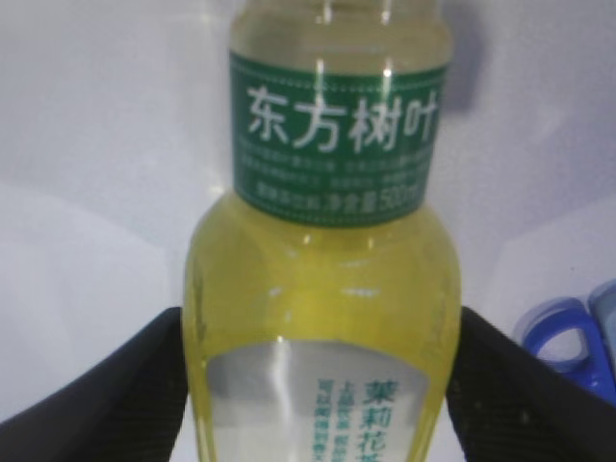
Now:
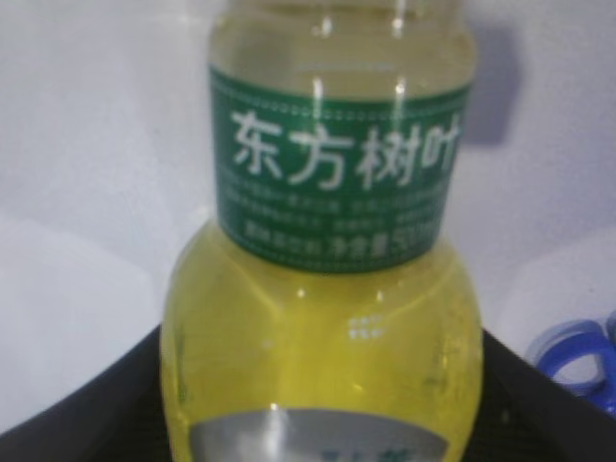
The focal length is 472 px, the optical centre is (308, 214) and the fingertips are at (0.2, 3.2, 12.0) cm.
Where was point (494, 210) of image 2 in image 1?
[476, 190]
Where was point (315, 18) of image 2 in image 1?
[318, 9]
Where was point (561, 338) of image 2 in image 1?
[545, 315]
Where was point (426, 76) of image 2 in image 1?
[408, 57]
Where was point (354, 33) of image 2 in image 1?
[350, 21]
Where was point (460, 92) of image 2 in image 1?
[437, 72]
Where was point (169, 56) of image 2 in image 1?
[193, 51]
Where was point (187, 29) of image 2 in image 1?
[209, 27]
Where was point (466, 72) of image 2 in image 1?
[442, 56]
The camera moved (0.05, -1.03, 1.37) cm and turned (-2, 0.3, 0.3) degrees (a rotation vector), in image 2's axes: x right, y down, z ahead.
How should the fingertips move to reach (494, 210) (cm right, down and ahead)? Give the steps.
In image 1: (476, 190)
Lens distortion: small
Corrected for the turn = (476, 190) rotated by (2, -0.3, -0.3) degrees = (473, 173)
Parallax in y = 173 - 210 = -37 px
Pixels from centre = 173 - 214 = -41 px
Depth = (focal length · move down - pixels from centre · move ahead) / parallax = (472 · (-1.03) - (-41) · 1.37) / (-37) = (-486.16 - (-56.17)) / (-37) = -429.99 / (-37) = 11.6 cm
Right of the camera = (x - centre x) · depth / focal length = (494 - 308) · 11.6 / 472 = 4.6 cm
Down from the camera = (y - centre y) · depth / focal length = (210 - 214) · 11.6 / 472 = -0.1 cm
From the fingertips = (right, down, depth) - fingertips = (4.6, -0.1, 11.6) - (0.2, 3.2, 12.0) = (4.4, -3.3, -0.4) cm
Between the fingers? no
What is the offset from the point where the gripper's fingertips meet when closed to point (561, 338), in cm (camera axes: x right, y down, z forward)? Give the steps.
In image 1: (545, 315)
Lens distortion: small
Corrected for the turn = (545, 315) rotated by (2, -0.3, -0.3) degrees = (541, 296)
Parallax in y = 296 - 338 = -42 px
Pixels from centre = 296 - 214 = 82 px
Depth = (focal length · move down - pixels from centre · move ahead) / parallax = (472 · (-1.03) - 82 · 1.37) / (-42) = (-486.16 - 112.34) / (-42) = -598.5 / (-42) = 14.2 cm
Right of the camera = (x - centre x) · depth / focal length = (561 - 308) · 14.2 / 472 = 7.6 cm
Down from the camera = (y - centre y) · depth / focal length = (338 - 214) · 14.2 / 472 = 3.7 cm
From the fingertips = (right, down, depth) - fingertips = (7.6, 3.7, 14.2) - (0.2, 3.2, 12.0) = (7.4, 0.5, 2.2) cm
Between the fingers? no
